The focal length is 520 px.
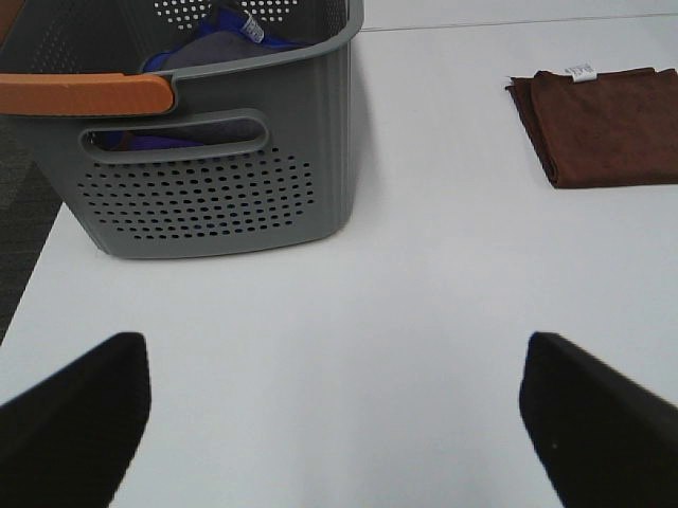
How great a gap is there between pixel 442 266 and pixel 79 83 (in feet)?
0.93

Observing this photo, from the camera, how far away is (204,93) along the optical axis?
308 millimetres

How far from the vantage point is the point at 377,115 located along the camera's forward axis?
21.62 inches

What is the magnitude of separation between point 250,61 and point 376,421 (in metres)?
0.24

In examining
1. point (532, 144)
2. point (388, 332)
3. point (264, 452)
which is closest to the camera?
point (264, 452)

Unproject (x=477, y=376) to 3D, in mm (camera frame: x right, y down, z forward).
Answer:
(97, 101, 363)

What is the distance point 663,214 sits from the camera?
44.4 centimetres

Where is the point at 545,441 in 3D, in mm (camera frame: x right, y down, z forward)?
(44, 44, 111)

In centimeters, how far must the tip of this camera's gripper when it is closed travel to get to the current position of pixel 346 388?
25.6

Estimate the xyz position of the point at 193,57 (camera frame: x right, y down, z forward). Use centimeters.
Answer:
(-13.4, -16.2, 49.0)

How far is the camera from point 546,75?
55.1 centimetres

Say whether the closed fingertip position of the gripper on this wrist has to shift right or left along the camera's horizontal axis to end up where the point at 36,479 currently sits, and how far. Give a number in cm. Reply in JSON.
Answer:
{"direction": "left", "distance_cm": 4.4}

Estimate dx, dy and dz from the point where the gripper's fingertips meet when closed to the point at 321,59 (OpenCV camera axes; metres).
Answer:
(-0.009, -0.131, 0.183)

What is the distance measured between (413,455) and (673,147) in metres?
0.36

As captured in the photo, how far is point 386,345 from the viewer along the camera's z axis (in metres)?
0.38

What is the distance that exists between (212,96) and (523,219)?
28.0 centimetres

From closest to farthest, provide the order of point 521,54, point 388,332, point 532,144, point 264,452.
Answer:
point 264,452, point 388,332, point 532,144, point 521,54

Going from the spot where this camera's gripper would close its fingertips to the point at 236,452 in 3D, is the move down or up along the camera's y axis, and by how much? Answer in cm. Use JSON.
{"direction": "down", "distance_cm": 11.2}

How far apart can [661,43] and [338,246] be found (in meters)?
0.46

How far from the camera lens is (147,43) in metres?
0.59

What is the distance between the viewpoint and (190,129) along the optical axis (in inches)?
13.55

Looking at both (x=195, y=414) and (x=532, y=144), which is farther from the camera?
(x=532, y=144)

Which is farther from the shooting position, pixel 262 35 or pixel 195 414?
pixel 262 35

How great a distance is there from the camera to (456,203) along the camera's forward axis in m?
0.46

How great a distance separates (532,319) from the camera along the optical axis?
15.32 inches

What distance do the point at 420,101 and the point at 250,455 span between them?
0.39 m
